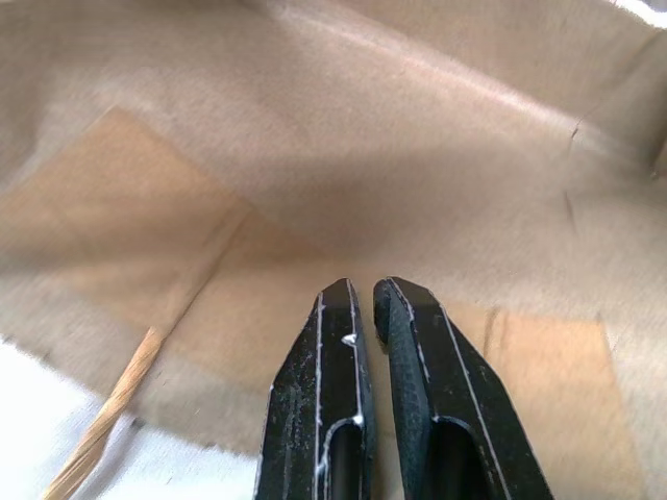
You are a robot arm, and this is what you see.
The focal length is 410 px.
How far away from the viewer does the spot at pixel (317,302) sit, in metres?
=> Roughly 0.079 metres from the viewpoint.
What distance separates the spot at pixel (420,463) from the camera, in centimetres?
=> Around 6.1 centimetres.
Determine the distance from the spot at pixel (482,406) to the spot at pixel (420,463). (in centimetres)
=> 1.3 centimetres
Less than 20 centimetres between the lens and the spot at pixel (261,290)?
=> Yes
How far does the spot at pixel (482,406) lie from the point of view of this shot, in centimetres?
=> I'd say 6.2 centimetres.
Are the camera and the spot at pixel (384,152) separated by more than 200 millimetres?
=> No
